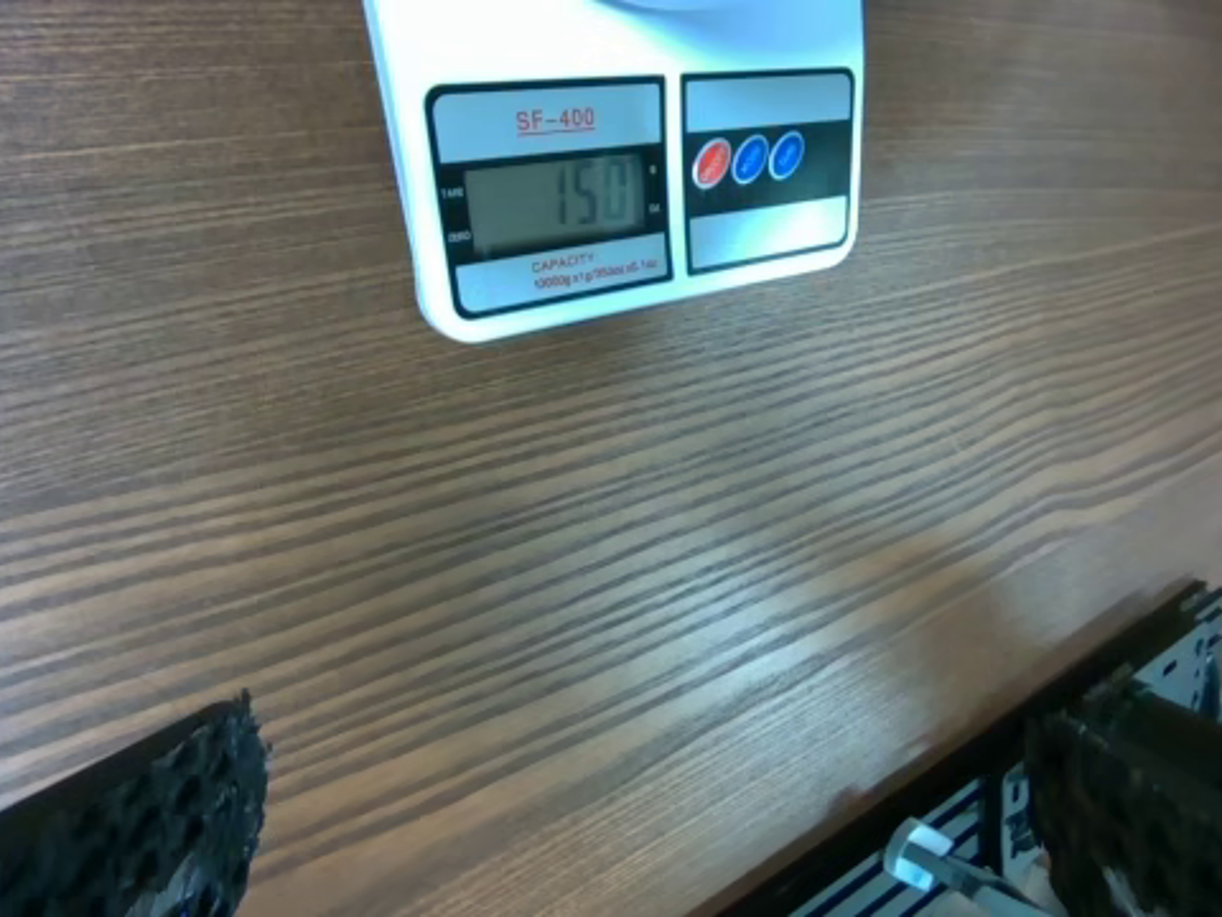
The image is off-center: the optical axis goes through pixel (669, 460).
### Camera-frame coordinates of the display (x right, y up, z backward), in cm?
(-2.8, 6.7, -21.4)

